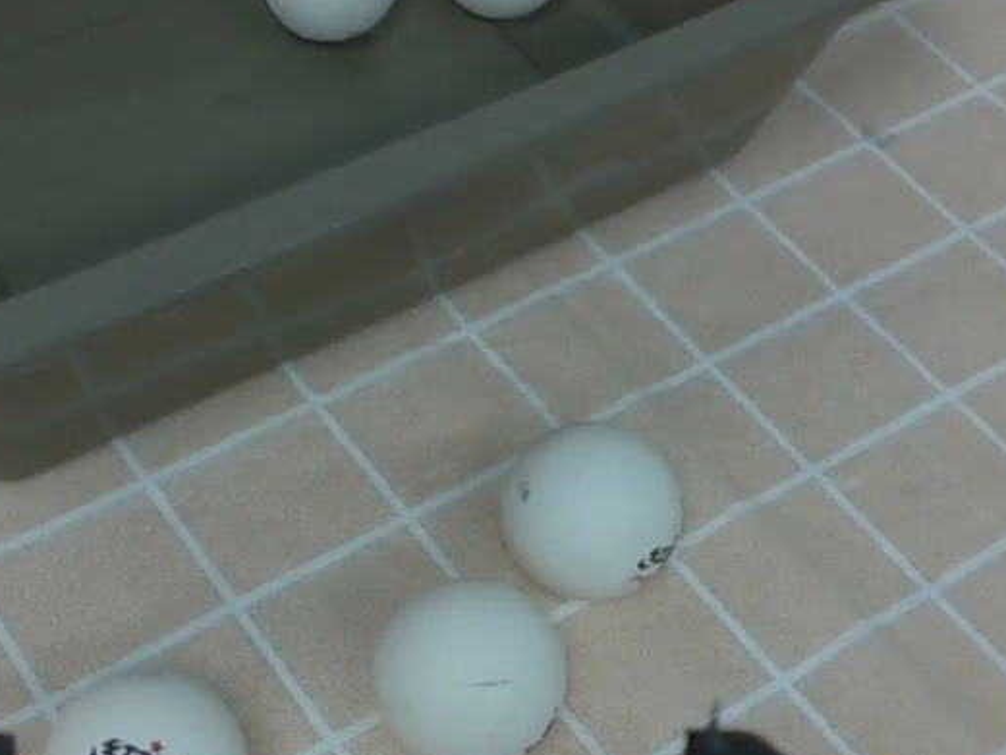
Give me the width of the ball located at <472, 665>, please. [cm] Leave out the unit. 3.9
